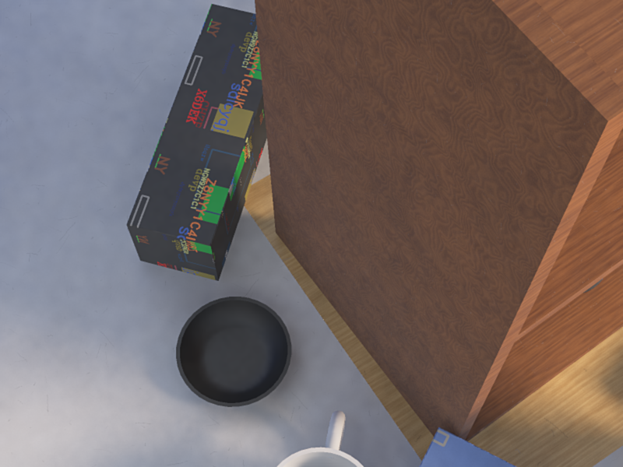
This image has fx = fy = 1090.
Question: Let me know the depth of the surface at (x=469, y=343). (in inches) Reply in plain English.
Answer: That's 25.1 inches.

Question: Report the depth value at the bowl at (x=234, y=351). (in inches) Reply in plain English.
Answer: I'd estimate 34.1 inches.

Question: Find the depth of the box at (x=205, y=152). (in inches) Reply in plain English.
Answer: The depth is 34.0 inches.

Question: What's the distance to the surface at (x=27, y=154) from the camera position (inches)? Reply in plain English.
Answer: Somewhere near 37.3 inches.

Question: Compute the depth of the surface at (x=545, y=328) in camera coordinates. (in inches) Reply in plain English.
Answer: Somewhere near 34.0 inches.

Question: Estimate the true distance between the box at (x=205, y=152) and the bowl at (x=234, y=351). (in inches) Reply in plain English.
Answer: Approximately 6.3 inches.

